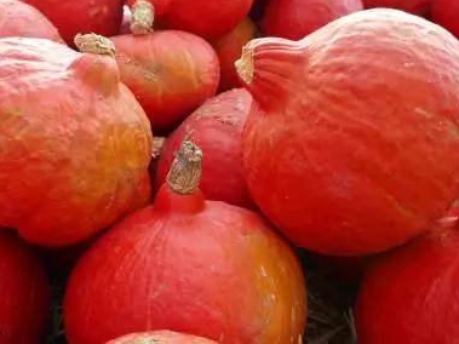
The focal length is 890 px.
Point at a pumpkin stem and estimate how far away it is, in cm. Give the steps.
Location: (185, 170)
Opposite edges: (179, 194), (191, 142)
Apparent size = sqrt((191 - 179)^2 + (194 - 142)^2) = 53 px
Actual size ≈ 3.6 cm
Depth = focal length * actual size / apparent size = 890 * 3.6 / 53 = 60.5 cm
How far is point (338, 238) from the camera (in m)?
0.586
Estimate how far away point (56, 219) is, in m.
0.586
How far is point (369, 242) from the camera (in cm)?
58.4
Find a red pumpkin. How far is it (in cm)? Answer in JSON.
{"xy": [359, 126], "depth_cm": 56.8}
